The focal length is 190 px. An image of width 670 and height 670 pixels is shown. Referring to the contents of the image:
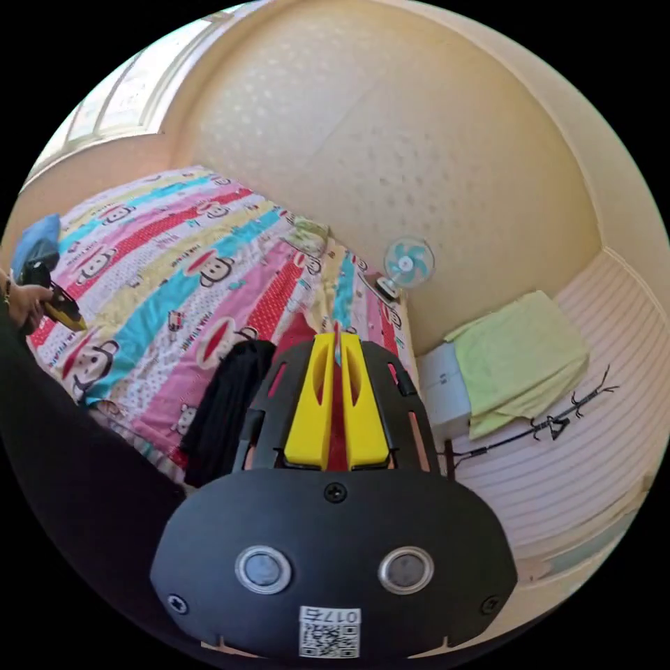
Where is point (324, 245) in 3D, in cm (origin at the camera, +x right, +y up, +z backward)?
(-6.8, 62.2, -117.2)

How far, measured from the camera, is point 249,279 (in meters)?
0.688

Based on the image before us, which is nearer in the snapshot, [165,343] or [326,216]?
[165,343]

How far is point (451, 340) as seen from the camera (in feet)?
5.870

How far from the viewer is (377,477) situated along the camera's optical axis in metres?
0.047

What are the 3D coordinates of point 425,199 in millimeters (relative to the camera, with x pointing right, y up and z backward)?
(642, 1012, -1082)

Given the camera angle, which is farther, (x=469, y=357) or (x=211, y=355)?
(x=469, y=357)

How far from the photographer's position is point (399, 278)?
4.031 ft

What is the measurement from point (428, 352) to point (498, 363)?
0.806 m

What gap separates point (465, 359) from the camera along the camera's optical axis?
5.133 ft

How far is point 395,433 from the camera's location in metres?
0.065

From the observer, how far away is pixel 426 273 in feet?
3.691

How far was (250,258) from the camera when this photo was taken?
754 mm

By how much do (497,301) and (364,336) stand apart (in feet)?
5.056

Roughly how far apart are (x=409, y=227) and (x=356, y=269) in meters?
0.524

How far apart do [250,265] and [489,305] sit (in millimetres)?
1983

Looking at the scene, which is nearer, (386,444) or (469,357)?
(386,444)

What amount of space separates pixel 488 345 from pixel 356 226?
1.506 m

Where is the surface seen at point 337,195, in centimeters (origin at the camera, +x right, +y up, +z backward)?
(1.4, 104.4, -116.2)

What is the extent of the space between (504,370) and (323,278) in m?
1.566

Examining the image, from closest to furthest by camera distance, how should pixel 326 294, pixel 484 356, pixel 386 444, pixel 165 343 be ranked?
1. pixel 386 444
2. pixel 165 343
3. pixel 326 294
4. pixel 484 356

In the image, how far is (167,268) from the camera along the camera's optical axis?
18.87 inches

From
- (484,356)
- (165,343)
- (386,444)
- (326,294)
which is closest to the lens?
(386,444)
